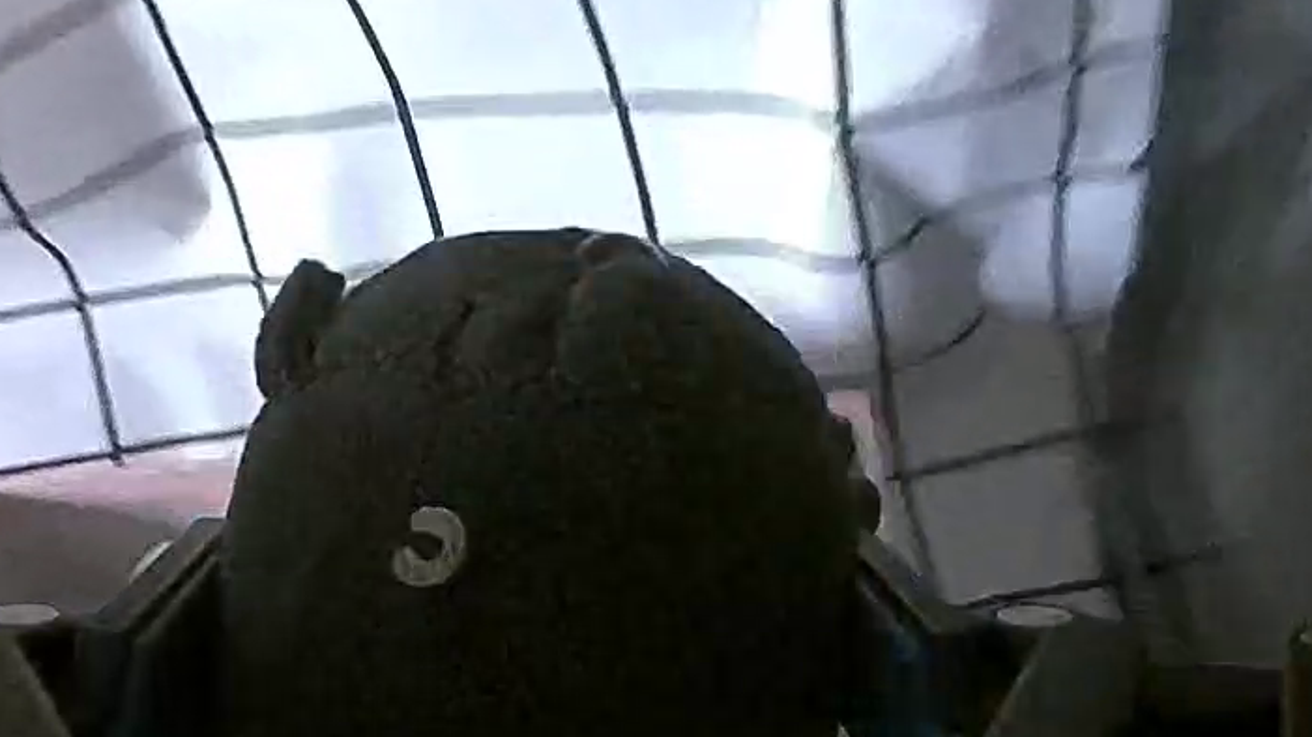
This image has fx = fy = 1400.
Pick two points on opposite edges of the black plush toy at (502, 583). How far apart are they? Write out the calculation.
Real size ≈ 5.3 cm
Edge pixels: (217, 580), (858, 588)
Apparent size = √((858 - 217)² + (588 - 580)²) = 641 px
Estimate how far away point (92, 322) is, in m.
0.328
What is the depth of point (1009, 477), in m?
0.303
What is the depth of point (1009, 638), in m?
0.092
